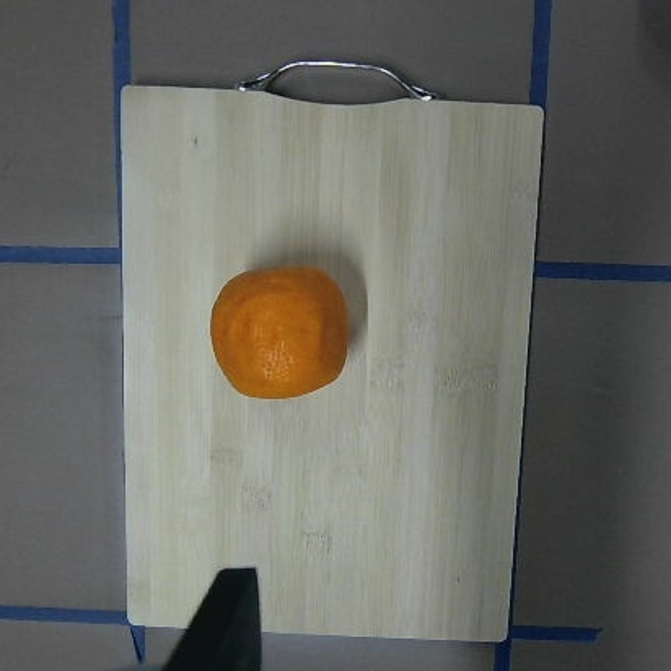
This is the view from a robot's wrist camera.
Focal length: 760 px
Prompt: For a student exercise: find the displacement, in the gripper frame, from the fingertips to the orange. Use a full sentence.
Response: Relative to the jaws and in their own frame, the orange is 8.9 centimeters left, 3.0 centimeters up and 22.8 centimeters forward.

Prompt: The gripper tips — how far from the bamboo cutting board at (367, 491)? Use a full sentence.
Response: The bamboo cutting board is located 31.9 centimeters from the end effector's fingertips.

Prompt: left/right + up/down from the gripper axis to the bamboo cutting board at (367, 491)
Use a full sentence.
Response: To center the bamboo cutting board at (367, 491) on the tool axis, the gripper moves 5.1 centimeters left and 8.7 centimeters down.

